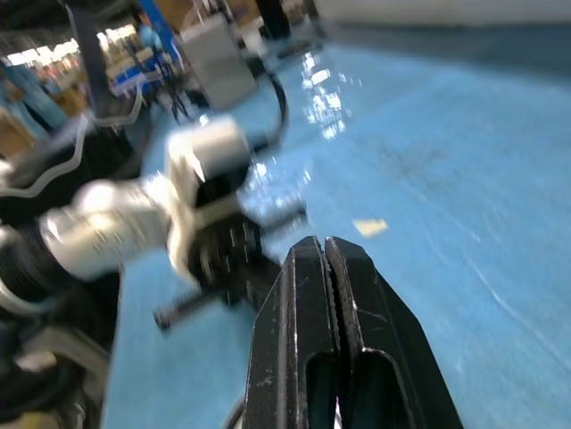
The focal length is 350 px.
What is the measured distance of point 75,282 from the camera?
274mm

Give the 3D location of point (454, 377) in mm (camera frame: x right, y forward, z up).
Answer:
(103, 207, -96)

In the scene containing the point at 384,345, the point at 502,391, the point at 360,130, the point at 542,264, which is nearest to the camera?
the point at 384,345

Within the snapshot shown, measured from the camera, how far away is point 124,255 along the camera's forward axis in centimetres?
27.7

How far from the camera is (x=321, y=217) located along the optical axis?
1.211ft

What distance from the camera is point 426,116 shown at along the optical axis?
1.453ft

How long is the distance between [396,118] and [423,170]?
135 mm

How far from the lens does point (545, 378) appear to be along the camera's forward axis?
189 millimetres

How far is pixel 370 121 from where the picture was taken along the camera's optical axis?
496mm

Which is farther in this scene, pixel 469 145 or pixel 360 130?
pixel 360 130

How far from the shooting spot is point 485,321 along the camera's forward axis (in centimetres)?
22.3

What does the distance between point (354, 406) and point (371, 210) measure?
0.29 metres

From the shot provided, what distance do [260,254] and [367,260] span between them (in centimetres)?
15.3

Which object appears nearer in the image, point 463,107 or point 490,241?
point 490,241

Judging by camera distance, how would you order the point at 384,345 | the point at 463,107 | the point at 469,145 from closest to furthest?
the point at 384,345
the point at 469,145
the point at 463,107

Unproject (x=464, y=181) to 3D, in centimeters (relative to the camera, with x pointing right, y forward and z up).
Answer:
(17.1, 32.7, 3.1)

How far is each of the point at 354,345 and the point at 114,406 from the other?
1.019 feet

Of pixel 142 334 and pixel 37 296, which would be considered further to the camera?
pixel 142 334

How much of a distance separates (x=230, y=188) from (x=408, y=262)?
15.8 cm

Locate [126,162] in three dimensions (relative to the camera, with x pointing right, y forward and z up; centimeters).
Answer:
(-39.1, 88.4, 13.5)

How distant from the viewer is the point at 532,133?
1.115 ft

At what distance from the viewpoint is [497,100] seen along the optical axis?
40.8 cm

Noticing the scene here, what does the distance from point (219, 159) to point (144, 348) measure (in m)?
0.23
